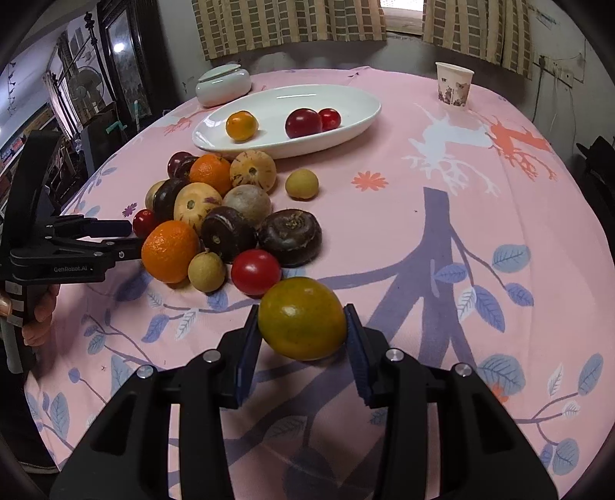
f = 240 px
the yellow-green fruit at (302, 323) - width - 1.5 inches
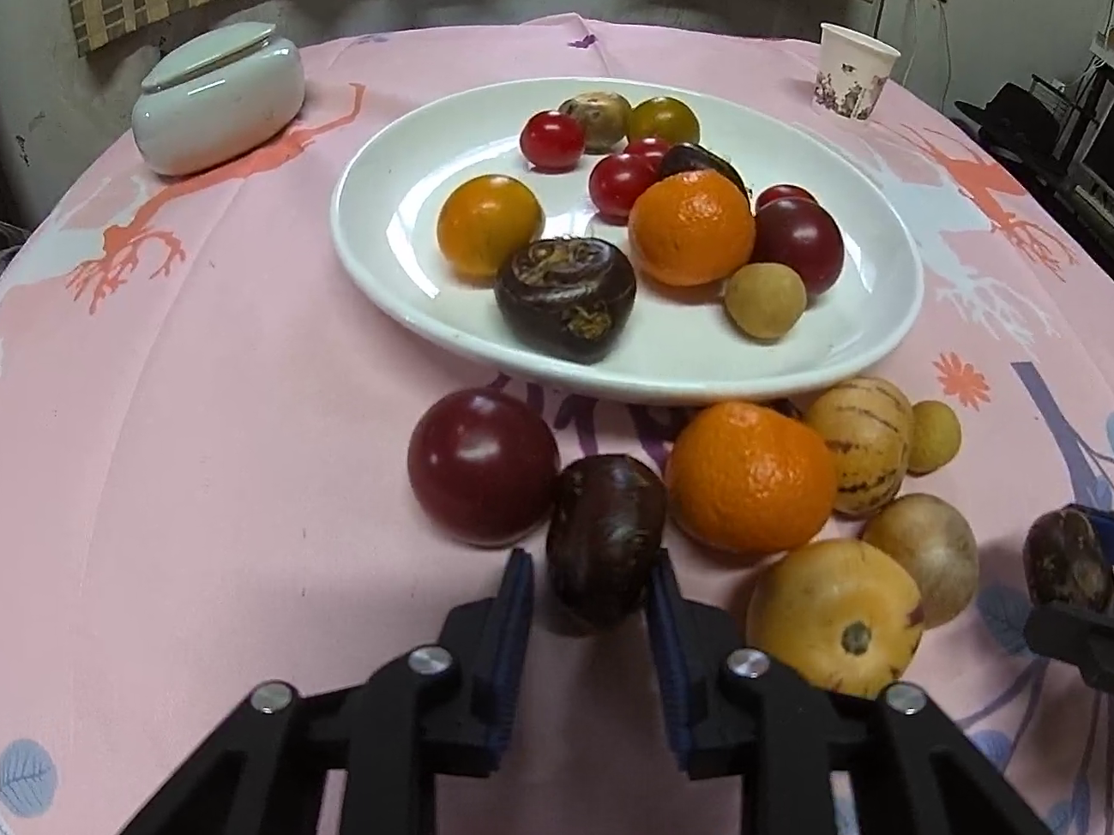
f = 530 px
the dark purple fruit at (605, 540) - width - 1.0 inches
